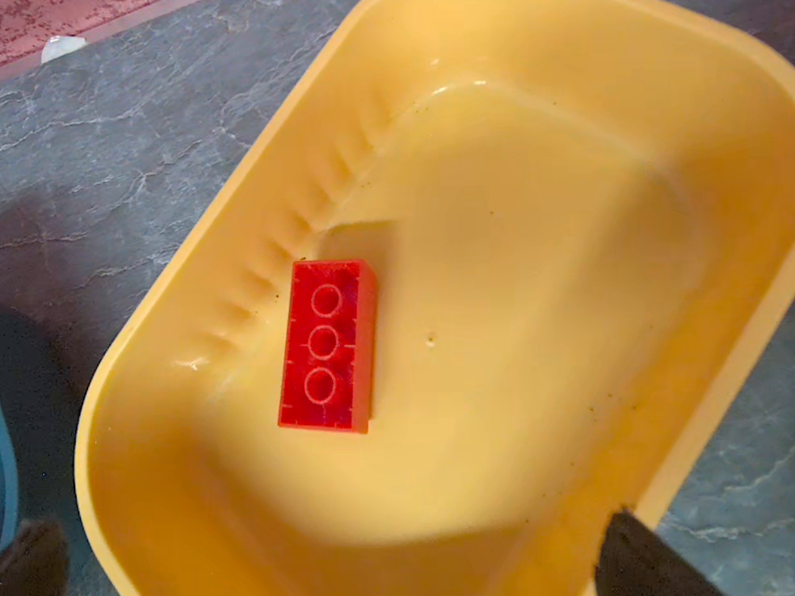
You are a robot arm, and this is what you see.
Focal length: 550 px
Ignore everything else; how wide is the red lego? ~35 mm
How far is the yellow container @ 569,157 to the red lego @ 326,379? ~134 mm
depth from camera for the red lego ~216 mm
